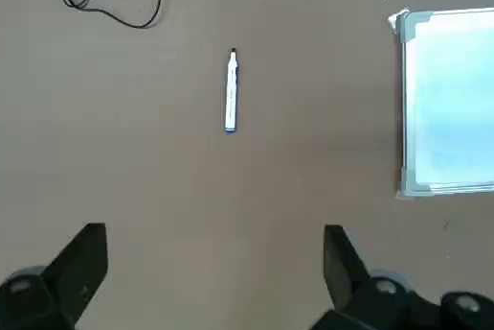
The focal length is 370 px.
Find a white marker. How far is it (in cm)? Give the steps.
Pixel: (232, 66)
Edge pixels: (230, 132), (233, 49)
Span in the image = sqrt((233 - 230)^2 + (132 - 49)^2) = 83 px
Actual span ≈ 13.3 cm
Distance from the camera = focal length * actual span / span in the image = 370 * 13.3 / 83 = 59.3 cm
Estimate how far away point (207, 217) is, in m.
0.64
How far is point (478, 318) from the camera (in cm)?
8.3
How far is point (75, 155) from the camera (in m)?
0.63
